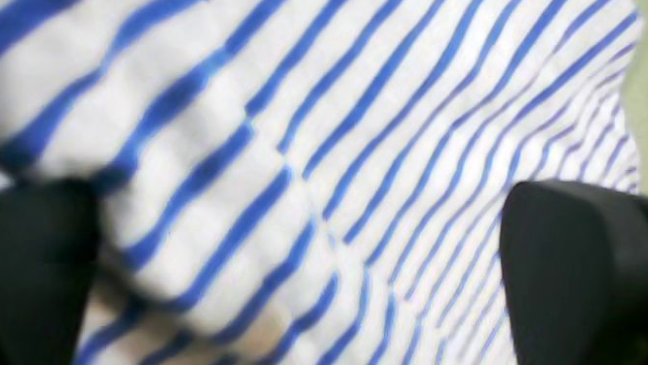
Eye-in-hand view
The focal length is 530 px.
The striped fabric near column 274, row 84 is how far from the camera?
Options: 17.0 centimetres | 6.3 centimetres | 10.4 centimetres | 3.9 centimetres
17.0 centimetres
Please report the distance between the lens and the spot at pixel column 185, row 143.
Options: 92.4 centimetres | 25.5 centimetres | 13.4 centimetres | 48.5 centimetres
13.4 centimetres
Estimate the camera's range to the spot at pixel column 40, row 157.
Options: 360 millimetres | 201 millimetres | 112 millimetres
112 millimetres
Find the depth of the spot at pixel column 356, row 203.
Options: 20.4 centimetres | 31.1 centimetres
20.4 centimetres
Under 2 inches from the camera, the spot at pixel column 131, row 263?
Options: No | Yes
No
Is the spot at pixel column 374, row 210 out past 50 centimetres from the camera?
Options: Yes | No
No
